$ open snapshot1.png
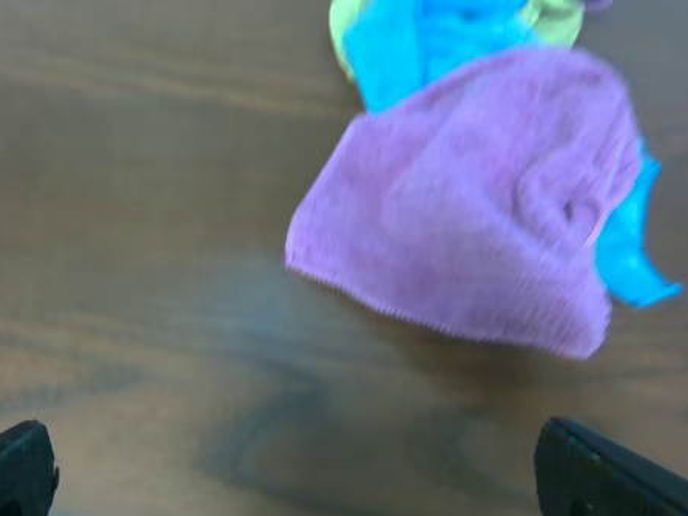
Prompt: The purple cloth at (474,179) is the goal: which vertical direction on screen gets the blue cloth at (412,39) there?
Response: Down

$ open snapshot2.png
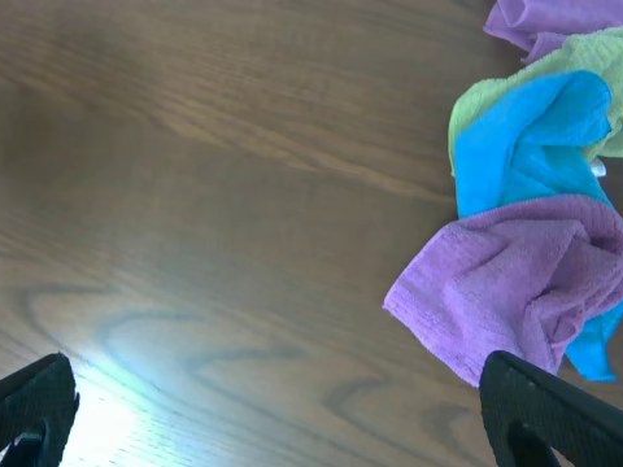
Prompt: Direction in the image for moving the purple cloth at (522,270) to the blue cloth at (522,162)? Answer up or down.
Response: Up

